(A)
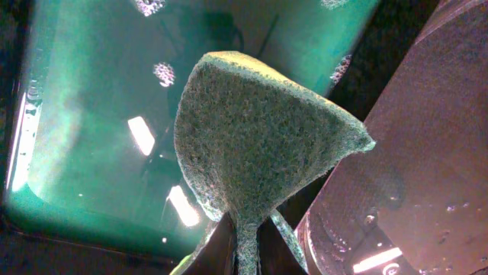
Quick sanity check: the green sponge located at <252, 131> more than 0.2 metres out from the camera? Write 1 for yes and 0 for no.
0
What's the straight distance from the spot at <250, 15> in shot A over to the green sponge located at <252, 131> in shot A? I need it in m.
around 0.088 metres
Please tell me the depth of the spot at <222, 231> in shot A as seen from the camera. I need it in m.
around 0.075 metres
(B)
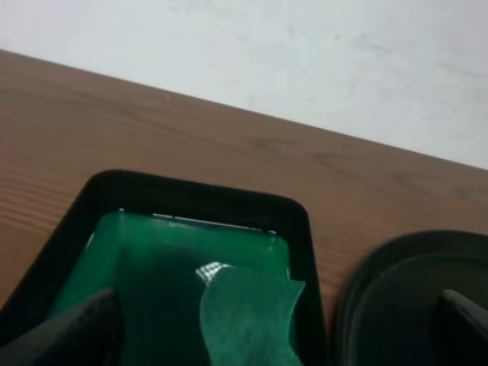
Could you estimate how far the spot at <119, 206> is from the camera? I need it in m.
around 0.359 metres
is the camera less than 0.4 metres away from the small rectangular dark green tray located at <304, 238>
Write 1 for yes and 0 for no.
1
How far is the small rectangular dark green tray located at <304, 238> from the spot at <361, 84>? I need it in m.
around 0.326 metres
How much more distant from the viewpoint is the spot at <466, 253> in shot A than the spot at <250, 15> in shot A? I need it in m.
around 0.127 metres
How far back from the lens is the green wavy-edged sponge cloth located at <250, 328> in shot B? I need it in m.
around 0.251 metres
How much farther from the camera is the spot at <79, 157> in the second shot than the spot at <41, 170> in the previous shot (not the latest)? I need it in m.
0.270 metres
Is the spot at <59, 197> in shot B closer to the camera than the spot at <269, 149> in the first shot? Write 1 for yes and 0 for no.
0
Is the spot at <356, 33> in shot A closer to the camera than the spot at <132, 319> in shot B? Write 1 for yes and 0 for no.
1
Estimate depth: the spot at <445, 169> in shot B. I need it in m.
around 0.568 metres
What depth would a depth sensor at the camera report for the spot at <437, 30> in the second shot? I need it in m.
around 0.506 metres
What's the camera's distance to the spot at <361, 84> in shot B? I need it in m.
around 0.562 metres
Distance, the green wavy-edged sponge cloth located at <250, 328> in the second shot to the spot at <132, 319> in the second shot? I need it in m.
around 0.084 metres
